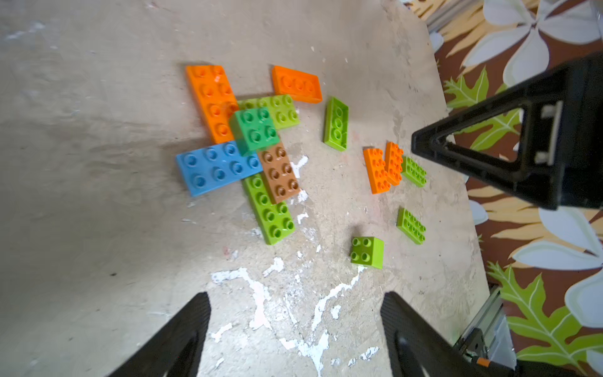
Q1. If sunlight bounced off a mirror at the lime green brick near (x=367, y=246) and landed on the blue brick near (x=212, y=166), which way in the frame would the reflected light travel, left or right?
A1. Left

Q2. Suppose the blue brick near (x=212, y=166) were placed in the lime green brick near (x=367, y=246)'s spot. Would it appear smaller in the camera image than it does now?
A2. Yes

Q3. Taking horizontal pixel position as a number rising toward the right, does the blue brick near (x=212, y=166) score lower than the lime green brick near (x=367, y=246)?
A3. Yes

